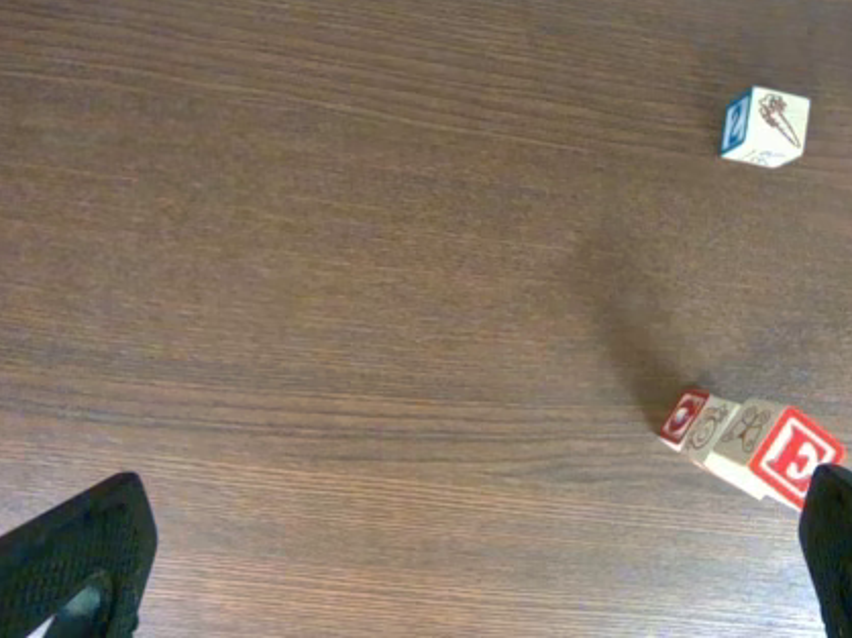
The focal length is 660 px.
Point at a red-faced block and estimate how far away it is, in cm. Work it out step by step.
Position in the image: (691, 402)
Endpoints: (667, 445), (697, 390)
Size in the image = √((697 − 667)² + (445 − 390)²) = 63 px
Actual size ≈ 3.1 cm
Distance from the camera = focal length × actual size / size in the image = 660 × 3.1 / 63 = 32.5 cm
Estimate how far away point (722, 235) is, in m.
0.350
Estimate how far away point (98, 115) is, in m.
0.328
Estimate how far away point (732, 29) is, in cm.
36.1
